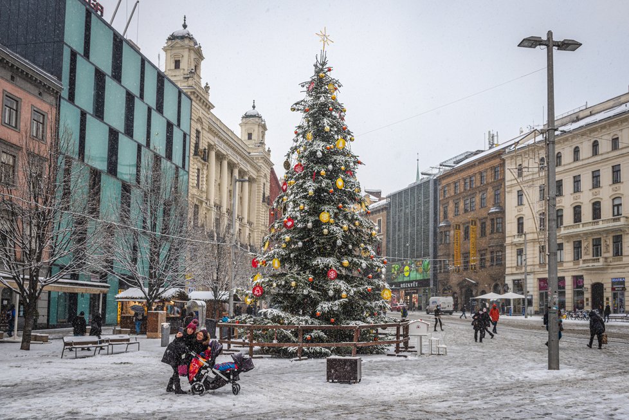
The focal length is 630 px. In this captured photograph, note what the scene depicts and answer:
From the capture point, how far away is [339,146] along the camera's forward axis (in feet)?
68.8

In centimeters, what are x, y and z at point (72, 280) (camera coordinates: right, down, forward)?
(-1393, 408, 3641)

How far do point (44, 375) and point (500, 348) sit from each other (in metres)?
15.8

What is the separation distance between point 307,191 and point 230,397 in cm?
964

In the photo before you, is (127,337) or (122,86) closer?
(127,337)

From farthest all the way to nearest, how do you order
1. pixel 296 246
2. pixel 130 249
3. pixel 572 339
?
pixel 130 249, pixel 572 339, pixel 296 246

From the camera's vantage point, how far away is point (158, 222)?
36062 mm

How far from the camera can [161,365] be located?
17.2 meters

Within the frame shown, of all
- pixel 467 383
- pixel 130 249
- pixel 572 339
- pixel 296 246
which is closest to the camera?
pixel 467 383

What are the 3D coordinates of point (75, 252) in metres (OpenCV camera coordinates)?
(-10.57, 1.88, 27.92)

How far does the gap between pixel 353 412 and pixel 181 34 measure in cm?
6023

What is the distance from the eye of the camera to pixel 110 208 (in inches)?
1480

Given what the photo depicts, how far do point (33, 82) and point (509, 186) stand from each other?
4907cm

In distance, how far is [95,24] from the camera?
135 ft

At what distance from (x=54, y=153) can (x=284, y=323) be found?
11.5 meters

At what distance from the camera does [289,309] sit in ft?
66.9

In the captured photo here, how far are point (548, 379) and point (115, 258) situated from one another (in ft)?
81.8

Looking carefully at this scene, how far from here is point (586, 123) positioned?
55.9m

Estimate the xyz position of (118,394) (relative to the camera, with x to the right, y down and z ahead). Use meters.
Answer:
(-3.69, 3.47, 11.87)

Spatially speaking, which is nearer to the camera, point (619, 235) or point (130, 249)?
point (130, 249)

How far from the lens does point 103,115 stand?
137ft

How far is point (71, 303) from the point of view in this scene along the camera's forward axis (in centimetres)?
3894

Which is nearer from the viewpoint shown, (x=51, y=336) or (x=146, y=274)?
(x=51, y=336)
